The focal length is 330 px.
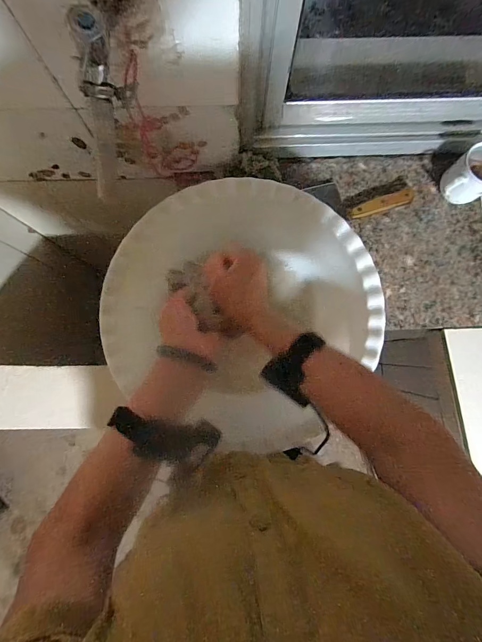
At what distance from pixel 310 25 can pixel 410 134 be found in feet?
1.024

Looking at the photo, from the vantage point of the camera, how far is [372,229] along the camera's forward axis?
0.597 meters

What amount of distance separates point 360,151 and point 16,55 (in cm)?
54.6

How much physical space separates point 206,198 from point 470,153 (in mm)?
456

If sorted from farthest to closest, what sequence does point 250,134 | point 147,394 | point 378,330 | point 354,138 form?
1. point 354,138
2. point 250,134
3. point 378,330
4. point 147,394

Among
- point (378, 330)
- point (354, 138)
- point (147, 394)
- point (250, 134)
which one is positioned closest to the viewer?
point (147, 394)

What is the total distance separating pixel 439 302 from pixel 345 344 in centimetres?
22.7

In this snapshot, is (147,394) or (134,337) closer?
(147,394)

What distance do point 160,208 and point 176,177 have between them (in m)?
0.179

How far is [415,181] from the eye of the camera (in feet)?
2.008

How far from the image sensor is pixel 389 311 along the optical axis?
1.894 ft

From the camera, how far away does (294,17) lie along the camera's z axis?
0.401 m

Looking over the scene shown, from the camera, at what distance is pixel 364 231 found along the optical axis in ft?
1.962

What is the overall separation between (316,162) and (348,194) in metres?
0.085

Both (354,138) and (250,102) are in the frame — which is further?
(354,138)

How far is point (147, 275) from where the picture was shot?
474 mm

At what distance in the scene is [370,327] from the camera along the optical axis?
448 mm

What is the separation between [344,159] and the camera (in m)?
0.615

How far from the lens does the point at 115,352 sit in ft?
1.464

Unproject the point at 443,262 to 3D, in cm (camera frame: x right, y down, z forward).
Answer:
(36.8, -10.6, 59.4)

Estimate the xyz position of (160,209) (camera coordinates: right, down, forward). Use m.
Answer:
(-0.113, -0.157, 0.461)

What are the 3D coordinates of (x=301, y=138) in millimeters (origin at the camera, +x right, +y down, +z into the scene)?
(108, -327, 585)
